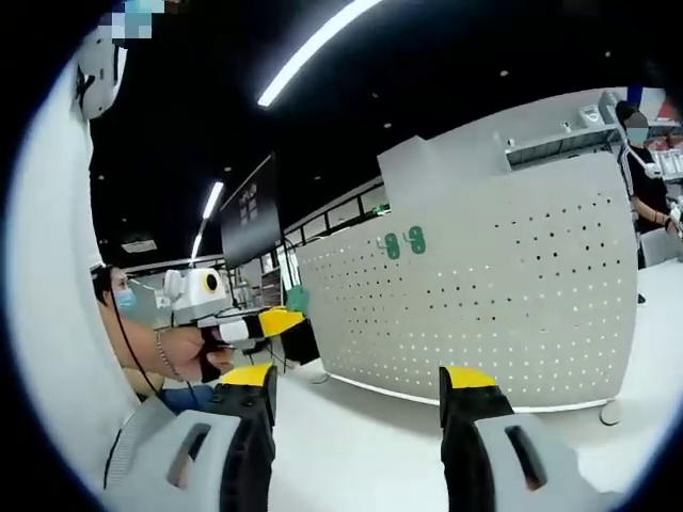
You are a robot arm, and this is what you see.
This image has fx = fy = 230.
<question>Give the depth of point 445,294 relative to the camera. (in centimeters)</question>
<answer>Its depth is about 32.9 cm.</answer>
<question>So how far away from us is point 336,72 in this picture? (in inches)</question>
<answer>63.0 in or so.</answer>
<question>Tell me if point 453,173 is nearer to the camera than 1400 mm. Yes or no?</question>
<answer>no</answer>
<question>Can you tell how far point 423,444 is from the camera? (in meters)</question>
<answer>That's 0.256 m.</answer>
